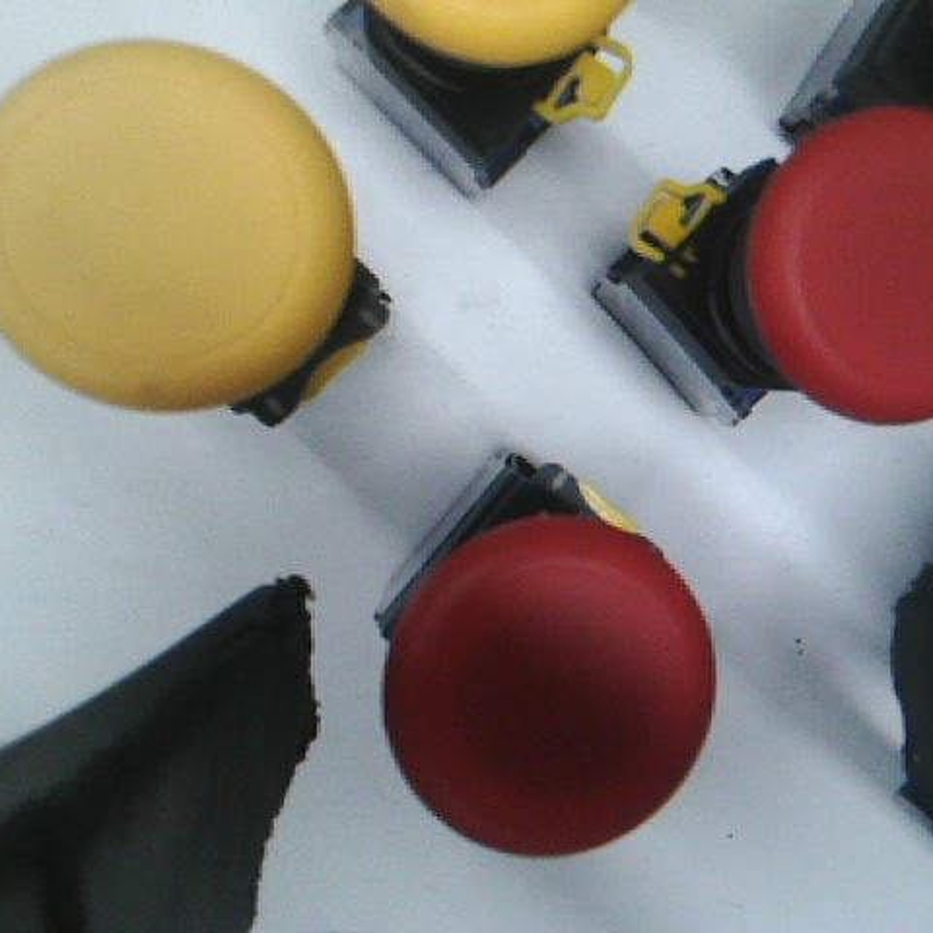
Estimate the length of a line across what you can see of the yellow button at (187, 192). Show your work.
Actual size ≈ 3.7 cm
Edges: (187, 45), (187, 409)
Apparent size = 409 - 45 = 364 px
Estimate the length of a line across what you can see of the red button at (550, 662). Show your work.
Actual size ≈ 3.8 cm
Edges: (428, 807), (652, 543)
Apparent size = sqrt((652 - 428)^2 + (807 - 543)^2) = 346 px
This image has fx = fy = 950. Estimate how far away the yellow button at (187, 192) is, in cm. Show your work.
Distance from the camera = focal length * actual size / apparent size = 950 * 3.7 / 364 = 9.7 cm
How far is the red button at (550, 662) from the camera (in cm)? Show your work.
Distance from the camera = focal length * actual size / apparent size = 950 * 3.8 / 346 = 10.4 cm
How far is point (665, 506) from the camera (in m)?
0.19
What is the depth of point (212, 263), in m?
0.10
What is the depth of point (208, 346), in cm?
9.8
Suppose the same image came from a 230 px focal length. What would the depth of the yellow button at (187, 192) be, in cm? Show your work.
Distance from the camera = focal length * actual size / apparent size = 230 * 3.7 / 364 = 2.3 cm
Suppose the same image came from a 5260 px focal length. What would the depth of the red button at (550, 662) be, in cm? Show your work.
Distance from the camera = focal length * actual size / apparent size = 5260 * 3.8 / 346 = 57.8 cm
